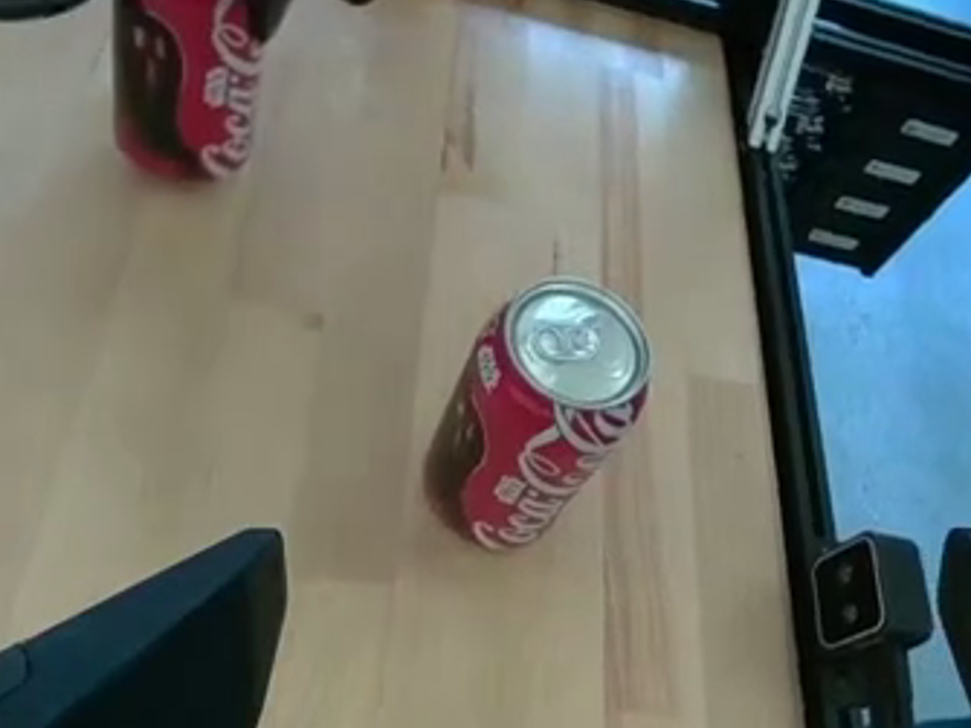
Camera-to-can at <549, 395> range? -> approx. 32.0 cm
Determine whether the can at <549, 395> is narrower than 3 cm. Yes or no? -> no
